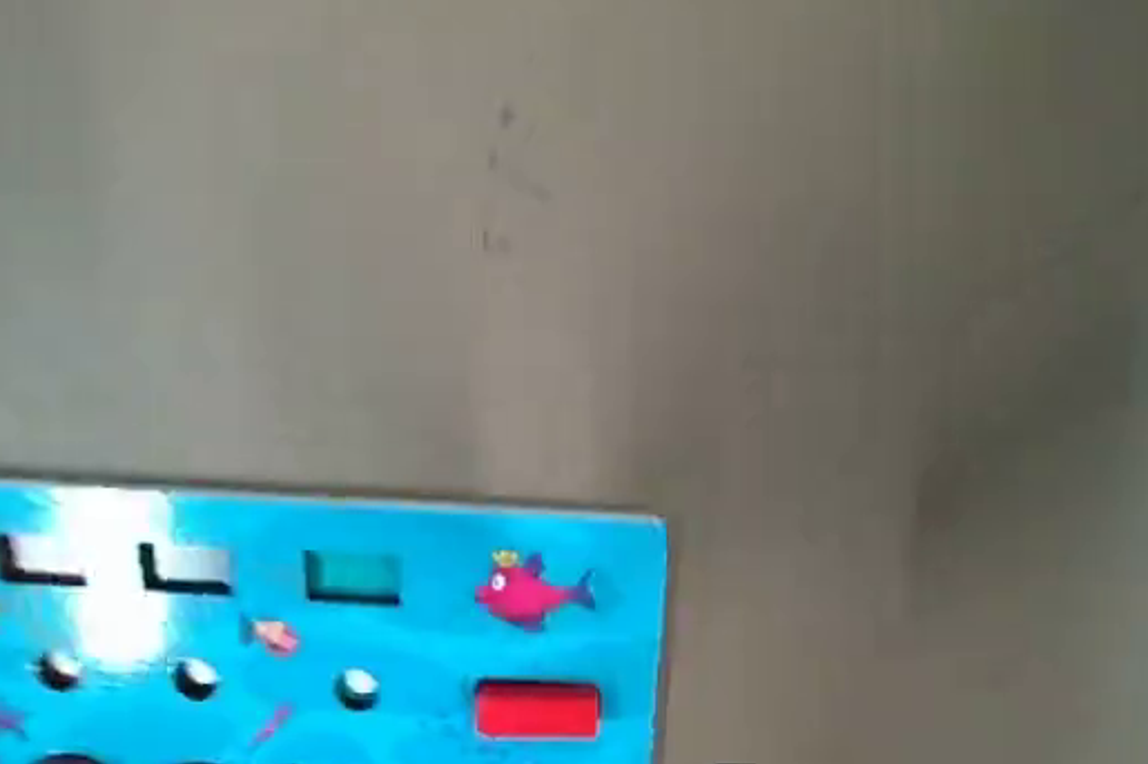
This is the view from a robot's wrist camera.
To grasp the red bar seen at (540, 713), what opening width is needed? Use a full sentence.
The real width of the red bar seen at (540, 713) is roughly 1.5 cm.
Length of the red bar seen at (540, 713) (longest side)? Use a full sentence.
Measured end to end, the red bar seen at (540, 713) is approximately 3.3 cm.
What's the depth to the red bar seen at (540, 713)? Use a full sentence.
From the viewpoint of this photo, the red bar seen at (540, 713) is 22.6 cm away.
